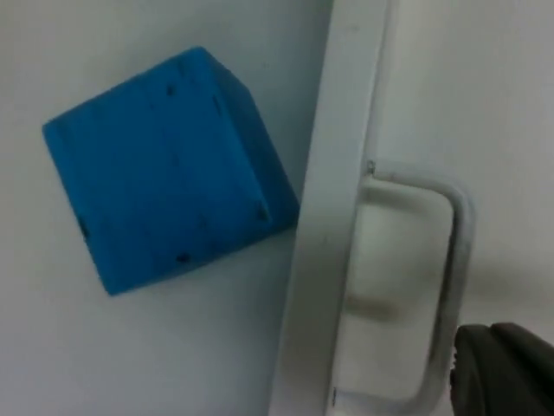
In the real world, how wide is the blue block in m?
0.067 m
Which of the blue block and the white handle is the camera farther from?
the white handle
